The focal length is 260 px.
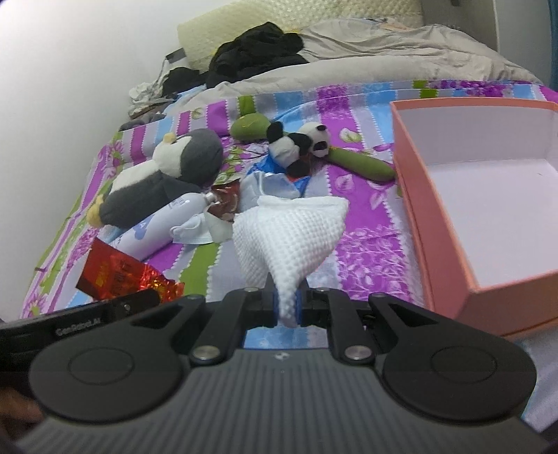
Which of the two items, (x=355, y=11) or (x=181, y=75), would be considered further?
(x=181, y=75)

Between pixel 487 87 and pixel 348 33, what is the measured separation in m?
0.615

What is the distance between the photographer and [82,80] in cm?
108.5

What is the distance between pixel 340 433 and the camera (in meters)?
0.035

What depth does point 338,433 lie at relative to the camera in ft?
0.116

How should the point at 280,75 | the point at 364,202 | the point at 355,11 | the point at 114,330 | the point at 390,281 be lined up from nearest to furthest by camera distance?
the point at 114,330 < the point at 390,281 < the point at 364,202 < the point at 280,75 < the point at 355,11

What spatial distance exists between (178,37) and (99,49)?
65.1 centimetres

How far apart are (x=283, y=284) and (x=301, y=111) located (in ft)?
1.830

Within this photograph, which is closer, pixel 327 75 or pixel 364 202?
pixel 364 202

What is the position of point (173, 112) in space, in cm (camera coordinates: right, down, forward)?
(-36.3, -34.8, 75.7)

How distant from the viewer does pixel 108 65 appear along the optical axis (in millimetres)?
1302

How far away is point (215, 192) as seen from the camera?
1.240ft

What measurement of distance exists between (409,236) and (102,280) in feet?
1.055

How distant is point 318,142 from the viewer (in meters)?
0.410

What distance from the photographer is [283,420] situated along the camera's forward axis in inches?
1.55

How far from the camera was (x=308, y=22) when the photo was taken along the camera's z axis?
1437 millimetres

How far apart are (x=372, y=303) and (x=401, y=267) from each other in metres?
0.185

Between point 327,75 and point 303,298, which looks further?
point 327,75

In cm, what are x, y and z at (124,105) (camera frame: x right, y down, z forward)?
(-116.9, -82.4, 151.5)

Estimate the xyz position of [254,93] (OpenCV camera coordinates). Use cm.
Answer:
(-7.9, -34.4, 65.6)

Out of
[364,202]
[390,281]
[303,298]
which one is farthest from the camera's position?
[364,202]

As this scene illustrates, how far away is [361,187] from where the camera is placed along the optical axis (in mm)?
386
